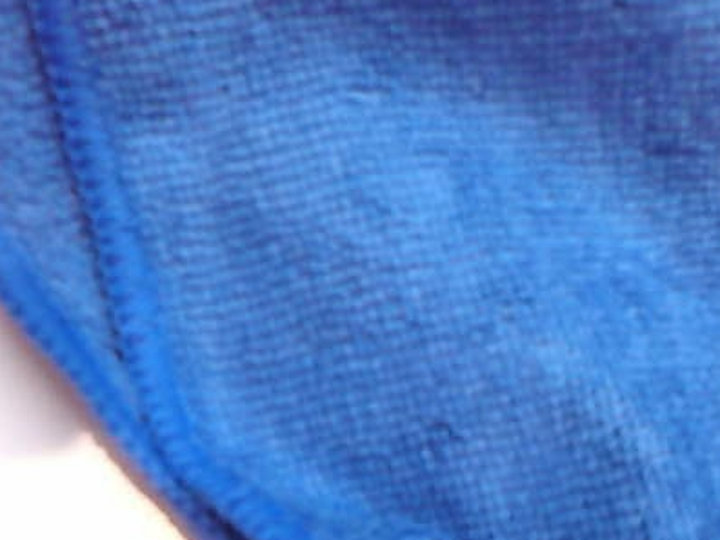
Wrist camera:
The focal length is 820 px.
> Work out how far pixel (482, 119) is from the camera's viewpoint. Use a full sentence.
From where the picture was taken, pixel (482, 119) is about 4.9 in away.
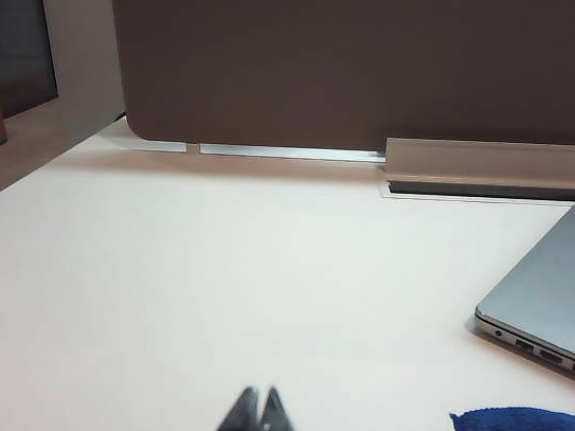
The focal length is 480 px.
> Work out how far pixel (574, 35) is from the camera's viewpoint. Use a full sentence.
From where the picture was taken, pixel (574, 35) is about 26.2 in away.
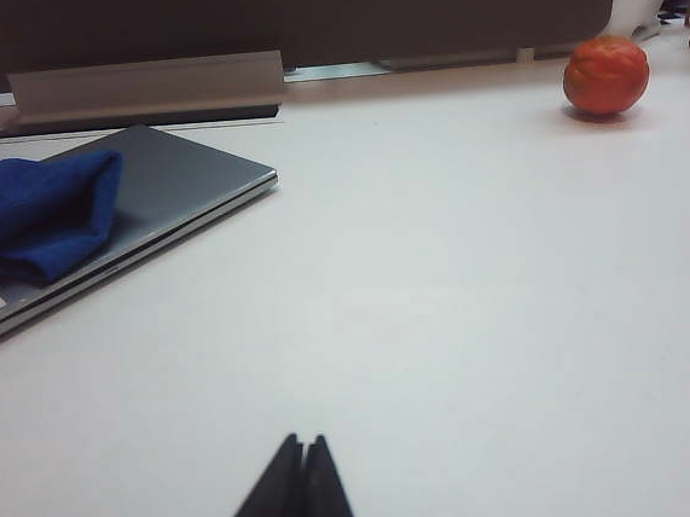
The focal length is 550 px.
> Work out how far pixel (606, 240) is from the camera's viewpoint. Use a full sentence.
From where the picture was taken, pixel (606, 240) is about 14.6 in away.
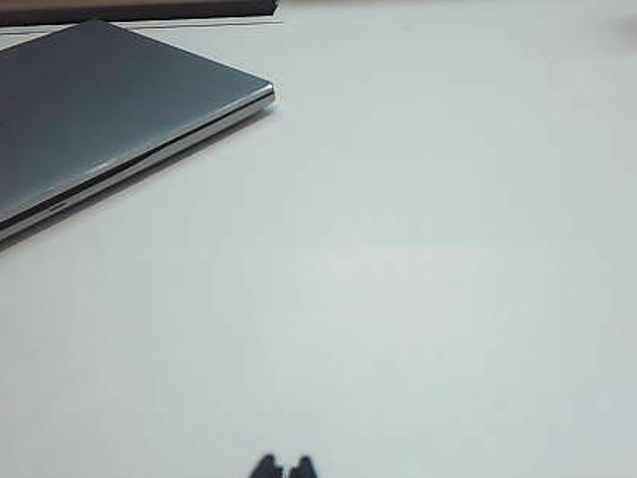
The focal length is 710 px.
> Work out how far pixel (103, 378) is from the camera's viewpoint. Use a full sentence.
From where the picture was taken, pixel (103, 378) is about 11.7 in away.
